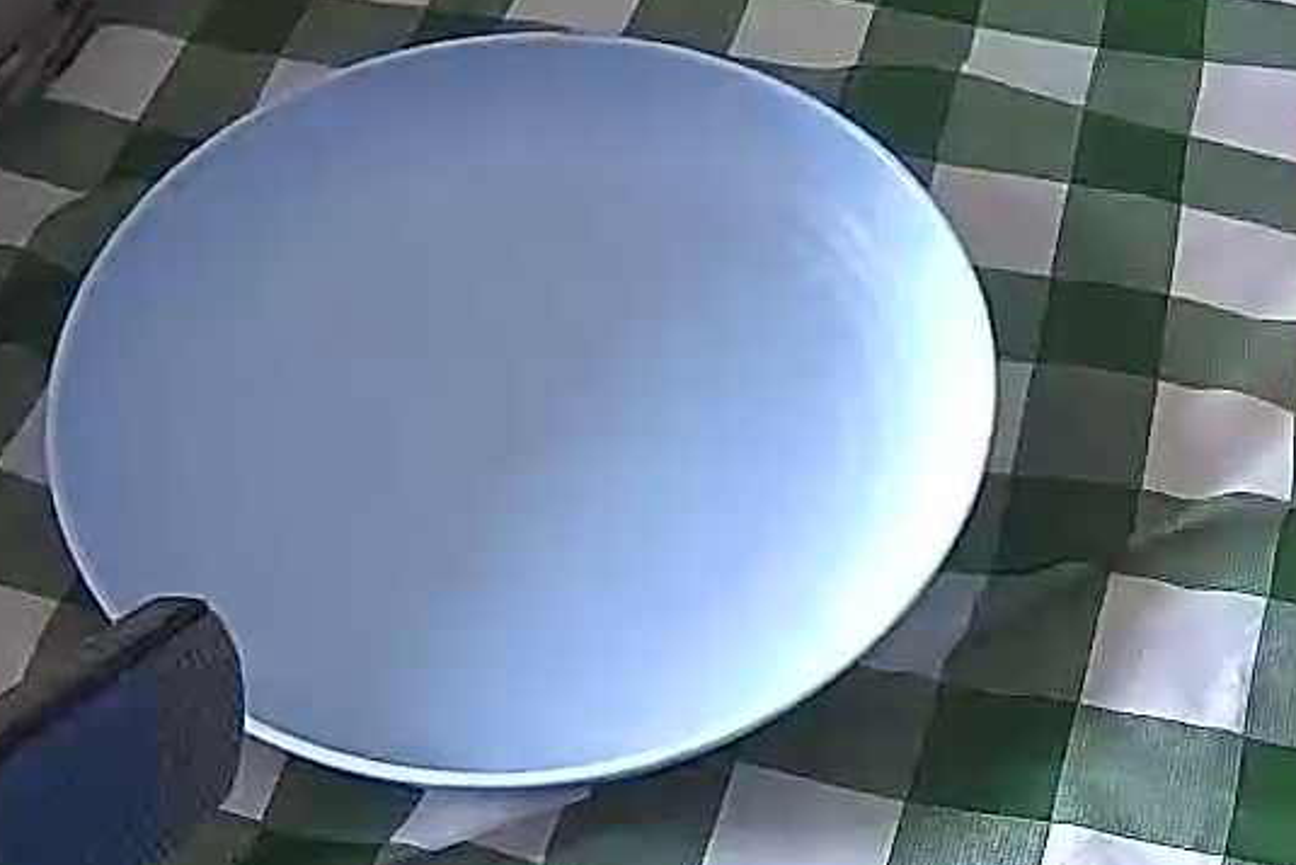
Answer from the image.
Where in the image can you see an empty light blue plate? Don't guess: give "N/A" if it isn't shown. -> 524,396
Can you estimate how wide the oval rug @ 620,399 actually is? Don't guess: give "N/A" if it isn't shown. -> N/A
